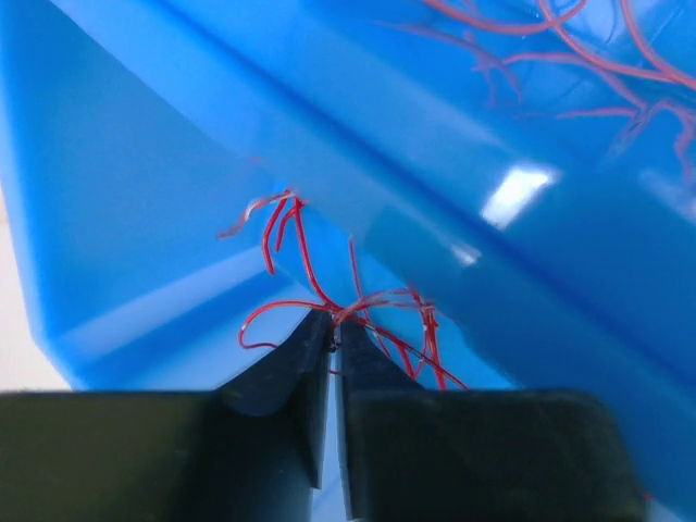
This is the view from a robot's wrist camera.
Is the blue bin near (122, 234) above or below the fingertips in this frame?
In the frame, the blue bin near (122, 234) is above the fingertips.
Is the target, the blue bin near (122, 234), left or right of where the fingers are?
Left, no doubt.
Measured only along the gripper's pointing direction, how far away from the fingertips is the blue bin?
Looks like 23 mm.
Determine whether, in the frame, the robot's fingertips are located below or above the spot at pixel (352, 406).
The robot's fingertips appear above the spot at pixel (352, 406) in the frame.
